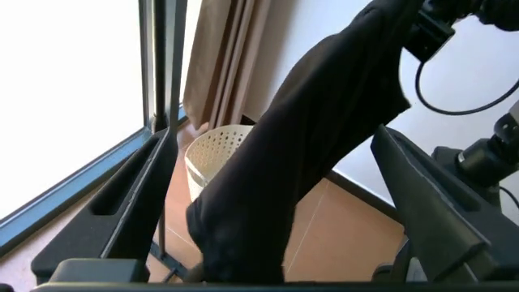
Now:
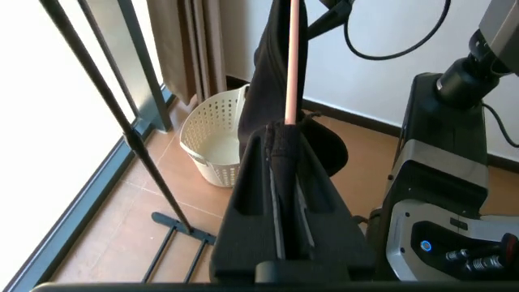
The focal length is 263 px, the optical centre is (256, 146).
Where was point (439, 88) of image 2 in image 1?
[461, 161]
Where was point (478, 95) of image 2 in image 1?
[498, 175]
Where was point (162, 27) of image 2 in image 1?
[202, 51]
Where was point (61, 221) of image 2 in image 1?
[28, 205]
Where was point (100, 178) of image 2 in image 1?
[87, 173]
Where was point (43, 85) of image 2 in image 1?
[74, 65]
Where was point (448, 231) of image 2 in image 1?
out of view
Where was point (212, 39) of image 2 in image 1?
[242, 75]
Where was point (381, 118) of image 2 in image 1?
[378, 194]
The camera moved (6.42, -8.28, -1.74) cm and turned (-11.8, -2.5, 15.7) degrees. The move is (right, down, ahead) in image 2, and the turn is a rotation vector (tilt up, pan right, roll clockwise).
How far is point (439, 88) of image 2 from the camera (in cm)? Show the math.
In image 1: (461, 161)
Lens distortion: small
Without the rotation = (461, 161) rotated by (11.8, 2.5, -15.7) degrees = (476, 45)
Parallax in y = 45 − 88 = -43 px
Pixels from centre = 45 − 146 = -101 px
Depth = (focal length × move down − pixels from centre × move ahead) / parallax = (263 × (-8.28) − (-101) × (-1.74)) / (-43) = (-2177.64 − 175.74) / (-43) = -2353.38 / (-43) = 54.7 cm
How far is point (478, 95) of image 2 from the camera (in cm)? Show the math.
In image 1: (498, 175)
Lens distortion: small
Without the rotation = (498, 175) rotated by (11.8, 2.5, -15.7) degrees = (518, 48)
Parallax in y = 48 − 95 = -47 px
Pixels from centre = 48 − 146 = -98 px
Depth = (focal length × move down − pixels from centre × move ahead) / parallax = (263 × (-8.28) − (-98) × (-1.74)) / (-47) = (-2177.64 − 170.52) / (-47) = -2348.16 / (-47) = 50.0 cm
